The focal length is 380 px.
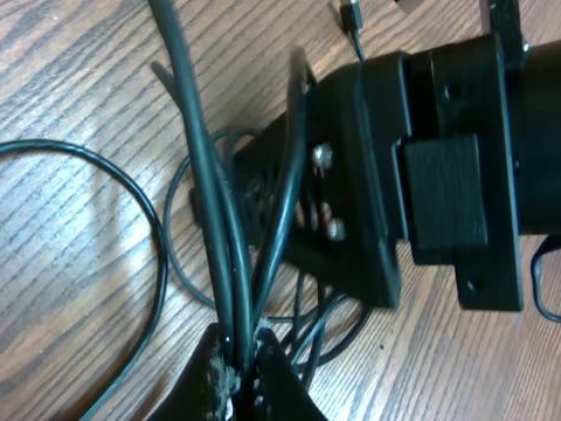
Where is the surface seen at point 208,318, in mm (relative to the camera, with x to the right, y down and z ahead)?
(-39, 58, 201)

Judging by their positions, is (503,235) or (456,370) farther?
(456,370)

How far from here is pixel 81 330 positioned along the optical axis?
170 mm

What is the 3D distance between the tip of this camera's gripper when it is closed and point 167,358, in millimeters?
112

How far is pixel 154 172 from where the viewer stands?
0.658 ft

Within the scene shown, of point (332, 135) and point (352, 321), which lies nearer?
point (332, 135)

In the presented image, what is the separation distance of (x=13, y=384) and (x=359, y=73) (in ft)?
0.601

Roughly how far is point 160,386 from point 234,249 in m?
0.134

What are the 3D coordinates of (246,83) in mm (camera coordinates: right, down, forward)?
(-22, -80, 239)

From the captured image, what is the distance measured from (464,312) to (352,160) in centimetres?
24.7

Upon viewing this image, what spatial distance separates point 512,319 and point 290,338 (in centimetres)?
20.9

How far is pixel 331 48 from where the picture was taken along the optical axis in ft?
0.918

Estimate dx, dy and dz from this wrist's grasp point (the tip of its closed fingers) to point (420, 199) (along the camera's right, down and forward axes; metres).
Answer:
(0.044, -0.037, 0.002)

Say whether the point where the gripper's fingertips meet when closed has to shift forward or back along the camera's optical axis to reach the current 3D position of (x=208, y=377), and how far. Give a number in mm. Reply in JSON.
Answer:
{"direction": "back", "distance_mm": 28}

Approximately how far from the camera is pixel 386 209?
0.101 meters

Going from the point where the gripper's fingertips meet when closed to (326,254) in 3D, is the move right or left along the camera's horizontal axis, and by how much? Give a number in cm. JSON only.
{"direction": "right", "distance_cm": 2.4}

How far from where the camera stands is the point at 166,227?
0.650ft

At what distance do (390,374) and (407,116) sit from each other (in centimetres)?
21.0

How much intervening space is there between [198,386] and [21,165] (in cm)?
16.1

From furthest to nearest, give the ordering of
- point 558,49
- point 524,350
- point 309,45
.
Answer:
point 524,350
point 309,45
point 558,49

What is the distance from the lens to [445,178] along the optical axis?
0.307 ft

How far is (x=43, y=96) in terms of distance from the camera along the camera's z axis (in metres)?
0.179

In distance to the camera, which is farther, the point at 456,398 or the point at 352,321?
the point at 456,398

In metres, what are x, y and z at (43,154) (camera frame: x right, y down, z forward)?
(-0.115, -0.027, 0.175)

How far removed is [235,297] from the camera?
8.5 cm

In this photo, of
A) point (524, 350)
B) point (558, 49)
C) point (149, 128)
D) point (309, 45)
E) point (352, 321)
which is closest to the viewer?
point (558, 49)

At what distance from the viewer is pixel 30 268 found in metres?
0.164
